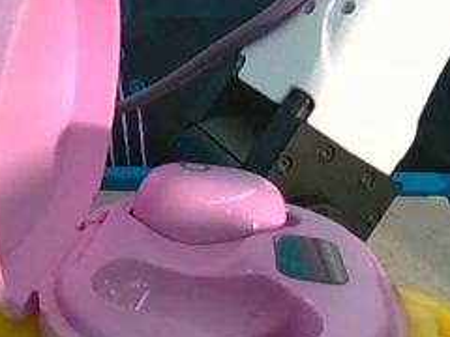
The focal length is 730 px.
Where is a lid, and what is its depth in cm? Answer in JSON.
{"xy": [19, 201], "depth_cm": 8.5}
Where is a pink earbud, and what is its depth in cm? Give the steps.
Pixel: (195, 205)
Endpoints: (136, 199), (286, 210)
Span in pixels = √((286 - 136)² + (210 - 199)²) = 150 px
Real span ≈ 1.8 cm
Depth = focal length × real span / span in pixels = 730 × 1.8 / 150 = 8.8 cm
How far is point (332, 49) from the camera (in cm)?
25.5
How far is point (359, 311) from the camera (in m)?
0.072
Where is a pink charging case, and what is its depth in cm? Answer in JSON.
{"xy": [257, 294], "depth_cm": 7.5}
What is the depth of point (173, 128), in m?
0.801
